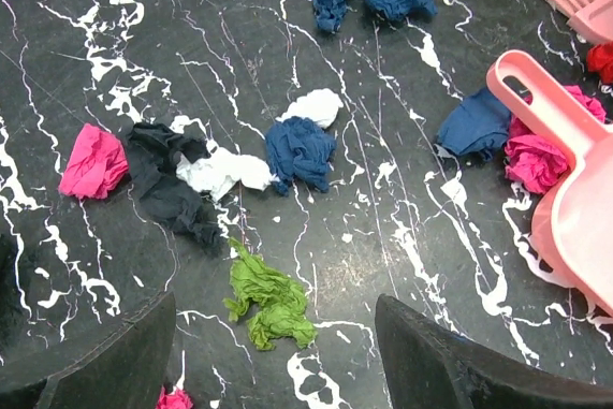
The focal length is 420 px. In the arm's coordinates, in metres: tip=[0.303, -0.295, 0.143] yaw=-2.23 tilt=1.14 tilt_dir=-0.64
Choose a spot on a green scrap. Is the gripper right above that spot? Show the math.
Green scrap: at (258, 282)
Spot straight below the gripper: (283, 331)
Offset right in the image ≈ -0.017 m
Offset up in the image ≈ 0.032 m
Image right, in the arm's axes = (cos(yaw), sin(yaw)) = (cos(-2.23), sin(-2.23)) = (-0.612, -0.790)
Image up, in the arm's axes = (-sin(yaw), cos(yaw)) = (0.790, -0.612)
Move = offset right × image right + offset up × image up = -0.017 × (-0.612, -0.790) + 0.032 × (0.790, -0.612) = (0.036, -0.006) m
Goal = tip + move = (0.303, -0.295) + (0.036, -0.006) = (0.339, -0.301) m
Length of the move = √(0.036² + (-0.006)²) = 0.036 m
Lined up (within 0.02 m)? 0.036 ≥ 0.02, so no
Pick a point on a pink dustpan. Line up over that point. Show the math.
Pink dustpan: at (582, 218)
Spot straight below the gripper: (283, 331)
Offset right in the image ≈ 0.196 m
Offset up in the image ≈ 0.073 m
Image right, in the arm's axes = (cos(yaw), sin(yaw)) = (cos(-2.23), sin(-2.23)) = (-0.612, -0.790)
Image up, in the arm's axes = (-sin(yaw), cos(yaw)) = (0.790, -0.612)
Move = offset right × image right + offset up × image up = 0.196 × (-0.612, -0.790) + 0.073 × (0.790, -0.612) = (-0.062, -0.200) m
Goal = tip + move = (0.303, -0.295) + (-0.062, -0.200) = (0.241, -0.495) m
Length of the move = √((-0.062)² + (-0.200)²) = 0.209 m
Lined up before moving (within 0.02 m)? 0.209 ≥ 0.02, so no
